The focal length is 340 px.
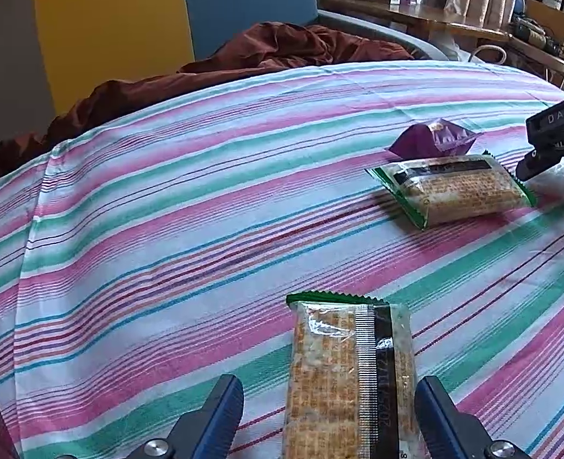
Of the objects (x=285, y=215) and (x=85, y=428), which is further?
(x=285, y=215)

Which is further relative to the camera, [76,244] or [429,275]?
[76,244]

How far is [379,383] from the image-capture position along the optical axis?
0.107 m

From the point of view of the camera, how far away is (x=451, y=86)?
394 millimetres

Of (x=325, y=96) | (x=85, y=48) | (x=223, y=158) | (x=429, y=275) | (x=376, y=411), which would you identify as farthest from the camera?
(x=85, y=48)

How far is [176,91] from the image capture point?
0.378 m

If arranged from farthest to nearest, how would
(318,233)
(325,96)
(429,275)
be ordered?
(325,96) → (318,233) → (429,275)

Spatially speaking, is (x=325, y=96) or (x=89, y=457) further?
(x=325, y=96)

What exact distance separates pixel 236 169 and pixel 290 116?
3.74 inches

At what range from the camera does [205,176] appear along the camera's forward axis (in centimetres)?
23.9

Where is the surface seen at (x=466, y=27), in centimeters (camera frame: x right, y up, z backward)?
(54.7, 68.5, -83.0)

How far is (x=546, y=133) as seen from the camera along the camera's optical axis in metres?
0.166

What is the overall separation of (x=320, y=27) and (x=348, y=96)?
44.7 centimetres

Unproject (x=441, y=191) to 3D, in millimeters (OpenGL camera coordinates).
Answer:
(96, 26, -191)

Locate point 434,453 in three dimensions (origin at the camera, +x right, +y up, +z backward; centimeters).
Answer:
(4.4, -6.5, -7.6)

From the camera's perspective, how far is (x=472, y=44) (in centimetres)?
95.6

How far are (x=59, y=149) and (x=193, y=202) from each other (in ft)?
0.753

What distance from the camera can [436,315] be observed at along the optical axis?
0.486 ft

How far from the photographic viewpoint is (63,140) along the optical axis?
0.338 meters

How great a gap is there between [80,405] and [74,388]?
0.010 meters

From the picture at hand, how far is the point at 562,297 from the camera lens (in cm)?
14.9

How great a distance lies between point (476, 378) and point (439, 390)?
0.052 meters

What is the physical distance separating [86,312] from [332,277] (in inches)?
5.42
